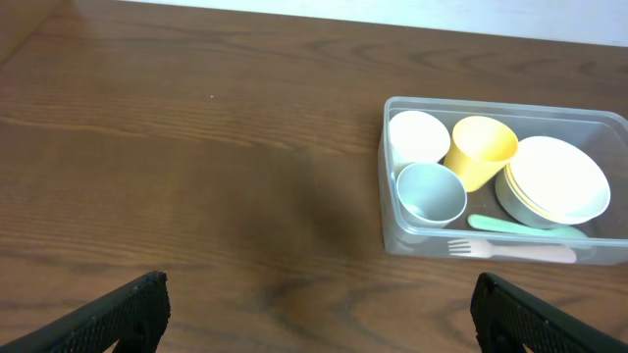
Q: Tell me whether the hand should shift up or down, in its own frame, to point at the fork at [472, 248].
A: Down.
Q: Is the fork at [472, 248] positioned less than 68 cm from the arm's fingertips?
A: Yes.
